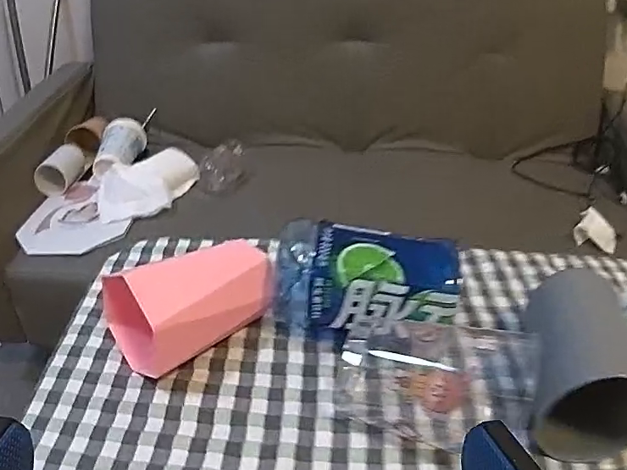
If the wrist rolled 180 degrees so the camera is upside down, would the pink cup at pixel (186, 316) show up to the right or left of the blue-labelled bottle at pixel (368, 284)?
right
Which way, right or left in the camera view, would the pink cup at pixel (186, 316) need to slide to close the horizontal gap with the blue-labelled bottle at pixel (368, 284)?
right
